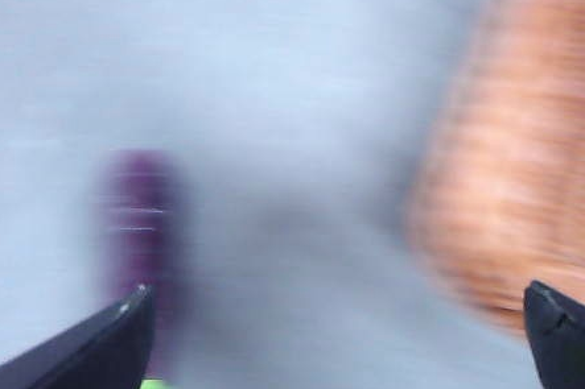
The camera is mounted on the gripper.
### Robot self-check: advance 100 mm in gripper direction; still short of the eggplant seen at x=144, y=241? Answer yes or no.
yes

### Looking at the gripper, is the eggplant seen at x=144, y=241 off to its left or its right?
left

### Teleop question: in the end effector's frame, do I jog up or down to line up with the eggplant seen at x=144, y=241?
down

